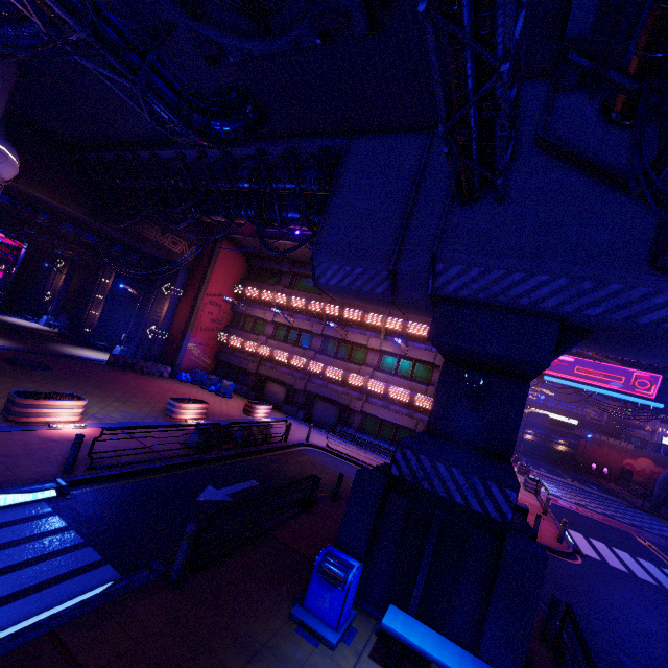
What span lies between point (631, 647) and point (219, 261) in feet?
101

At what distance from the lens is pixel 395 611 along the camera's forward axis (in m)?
6.49

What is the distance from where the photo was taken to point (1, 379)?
48.8ft

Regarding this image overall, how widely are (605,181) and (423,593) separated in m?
9.12

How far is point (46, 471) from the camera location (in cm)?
893

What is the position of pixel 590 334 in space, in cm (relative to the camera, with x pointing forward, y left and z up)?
(793, -608, -1)

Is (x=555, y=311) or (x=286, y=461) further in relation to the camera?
(x=286, y=461)

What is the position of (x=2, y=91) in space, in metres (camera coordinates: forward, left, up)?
(12.52, 12.42, 9.09)

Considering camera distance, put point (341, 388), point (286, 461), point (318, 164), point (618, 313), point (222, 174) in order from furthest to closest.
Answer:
point (341, 388) > point (286, 461) > point (222, 174) > point (318, 164) > point (618, 313)

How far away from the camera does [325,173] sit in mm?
12344

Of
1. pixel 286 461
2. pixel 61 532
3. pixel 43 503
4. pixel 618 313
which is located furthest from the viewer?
pixel 286 461

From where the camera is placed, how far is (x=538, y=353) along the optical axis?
741 cm

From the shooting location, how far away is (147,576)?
6.46 m

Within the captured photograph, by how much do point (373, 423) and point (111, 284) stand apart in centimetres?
2775

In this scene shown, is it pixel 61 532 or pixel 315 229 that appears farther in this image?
pixel 315 229

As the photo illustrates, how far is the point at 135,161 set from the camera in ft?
56.7

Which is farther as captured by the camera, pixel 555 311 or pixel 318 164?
pixel 318 164

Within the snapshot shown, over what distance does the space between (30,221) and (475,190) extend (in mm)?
28012

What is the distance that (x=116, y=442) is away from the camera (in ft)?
39.5

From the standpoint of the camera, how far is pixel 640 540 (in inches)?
866

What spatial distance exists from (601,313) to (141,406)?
18989 millimetres

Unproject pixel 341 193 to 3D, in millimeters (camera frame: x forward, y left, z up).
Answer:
(11172, -262, 4696)

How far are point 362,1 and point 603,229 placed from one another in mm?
6341
